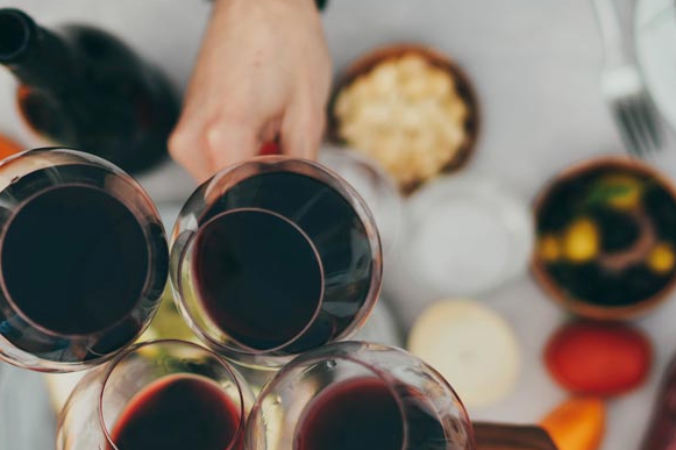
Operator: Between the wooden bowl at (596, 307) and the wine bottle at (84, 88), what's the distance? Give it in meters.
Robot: 0.387
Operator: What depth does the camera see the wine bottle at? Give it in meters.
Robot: 0.651
